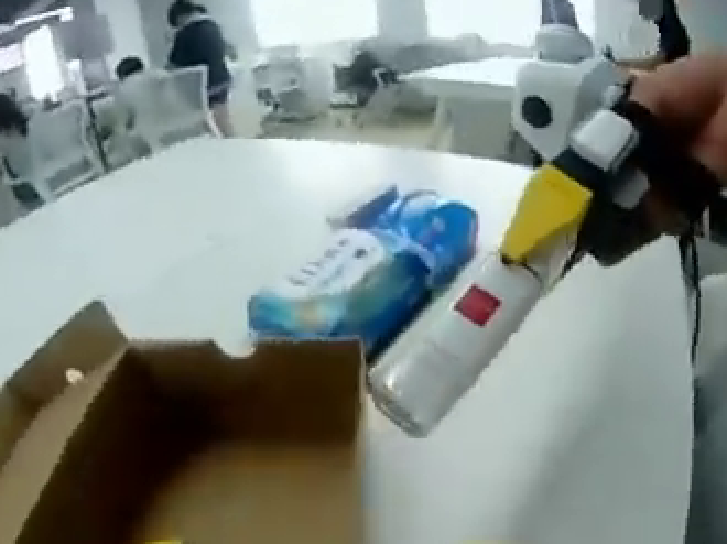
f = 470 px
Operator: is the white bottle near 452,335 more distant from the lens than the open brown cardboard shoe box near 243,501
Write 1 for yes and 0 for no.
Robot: 0
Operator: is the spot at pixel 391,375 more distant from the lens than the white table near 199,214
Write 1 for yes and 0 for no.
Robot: 0
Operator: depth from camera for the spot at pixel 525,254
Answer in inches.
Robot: Around 7.2 in.
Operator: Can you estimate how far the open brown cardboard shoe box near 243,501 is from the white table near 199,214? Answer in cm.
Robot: Around 53.2 cm.
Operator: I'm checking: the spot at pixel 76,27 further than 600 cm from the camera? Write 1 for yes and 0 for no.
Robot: 0
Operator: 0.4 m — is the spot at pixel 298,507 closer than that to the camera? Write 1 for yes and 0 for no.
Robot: 1
